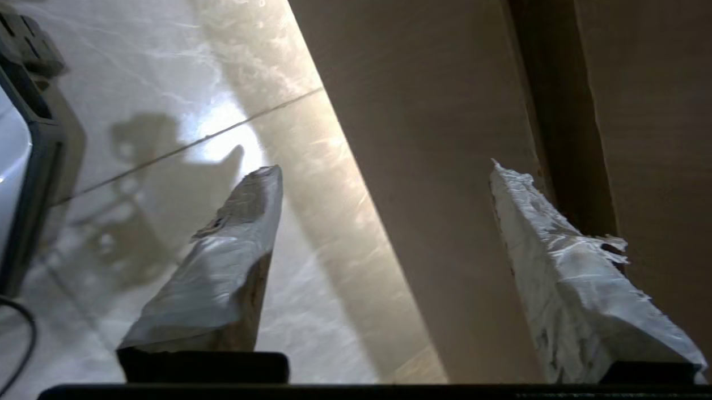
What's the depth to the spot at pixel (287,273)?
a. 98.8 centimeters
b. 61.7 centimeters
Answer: b
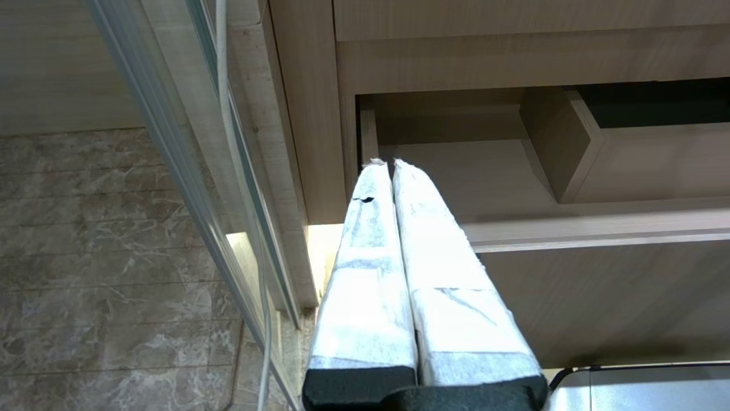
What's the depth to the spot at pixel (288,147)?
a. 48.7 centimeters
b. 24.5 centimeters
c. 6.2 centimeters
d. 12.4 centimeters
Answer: a
